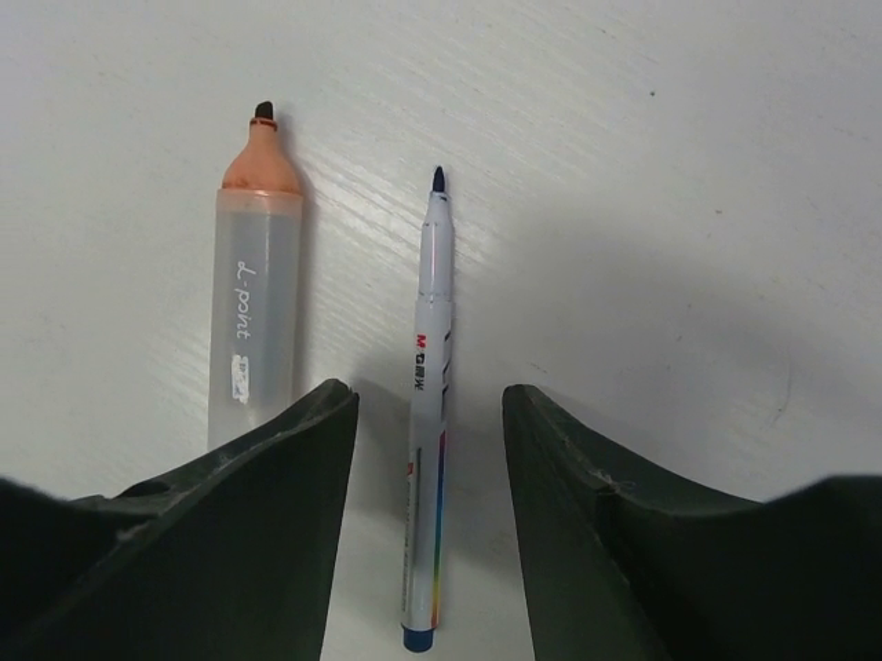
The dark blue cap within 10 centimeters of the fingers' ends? Yes.
